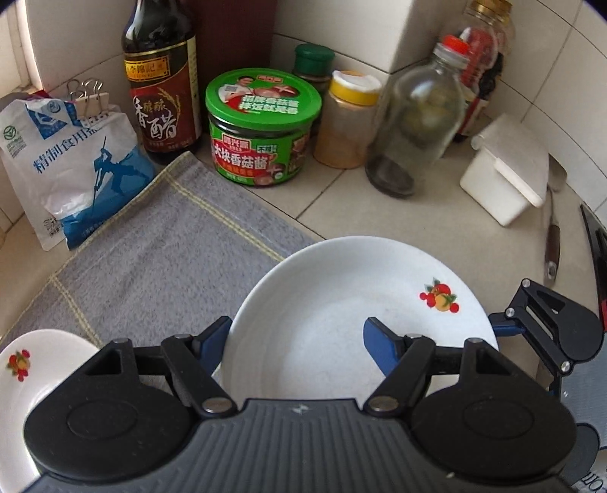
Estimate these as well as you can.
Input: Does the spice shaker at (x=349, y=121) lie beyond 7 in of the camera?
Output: Yes.
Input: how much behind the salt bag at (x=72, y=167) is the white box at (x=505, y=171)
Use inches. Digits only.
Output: 3.0
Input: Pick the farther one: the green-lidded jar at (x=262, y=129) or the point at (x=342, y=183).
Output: point at (x=342, y=183)
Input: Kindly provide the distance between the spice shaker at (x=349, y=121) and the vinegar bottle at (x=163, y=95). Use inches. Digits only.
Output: 6.7
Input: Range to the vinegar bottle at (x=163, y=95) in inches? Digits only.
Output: 7.5
